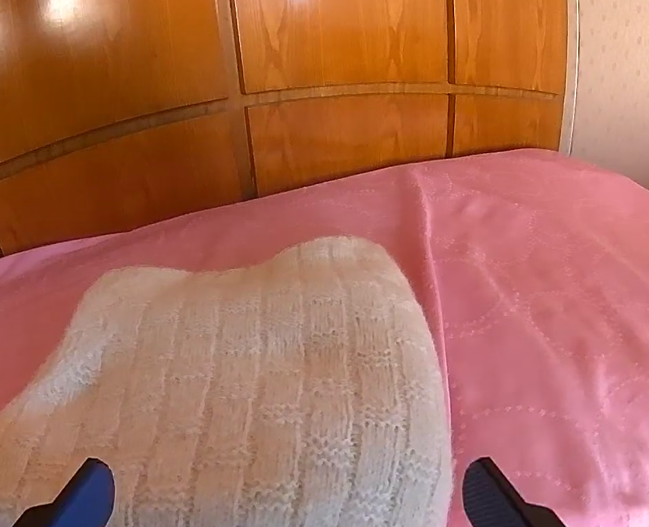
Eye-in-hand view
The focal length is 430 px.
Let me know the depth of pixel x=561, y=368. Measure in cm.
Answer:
Close to 29.2 centimeters.
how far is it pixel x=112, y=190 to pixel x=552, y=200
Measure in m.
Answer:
Straight line: 0.619 meters.
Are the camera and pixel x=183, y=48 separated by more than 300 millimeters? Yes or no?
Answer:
Yes.
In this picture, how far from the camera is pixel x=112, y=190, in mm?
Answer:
Roughly 518 millimeters from the viewpoint.
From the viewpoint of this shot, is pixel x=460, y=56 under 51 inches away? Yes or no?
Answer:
Yes.
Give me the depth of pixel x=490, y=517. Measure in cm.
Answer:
Approximately 8.7 centimeters.
